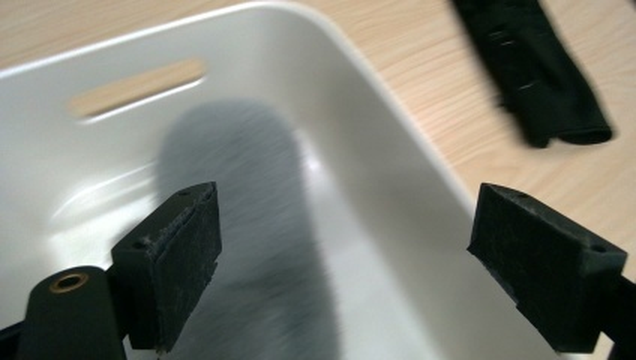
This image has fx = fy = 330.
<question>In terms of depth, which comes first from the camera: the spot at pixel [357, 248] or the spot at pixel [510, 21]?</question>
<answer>the spot at pixel [357, 248]</answer>
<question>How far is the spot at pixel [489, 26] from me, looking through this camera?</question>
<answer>29.6 centimetres</answer>
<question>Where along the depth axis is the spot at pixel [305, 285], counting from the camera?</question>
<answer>21.1 centimetres</answer>
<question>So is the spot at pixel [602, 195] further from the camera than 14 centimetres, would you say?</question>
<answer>yes</answer>
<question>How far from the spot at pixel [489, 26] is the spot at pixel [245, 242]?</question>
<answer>28.6 centimetres</answer>
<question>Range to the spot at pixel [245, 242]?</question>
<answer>21.5 centimetres</answer>
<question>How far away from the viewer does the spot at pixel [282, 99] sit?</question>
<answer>23.0 centimetres</answer>
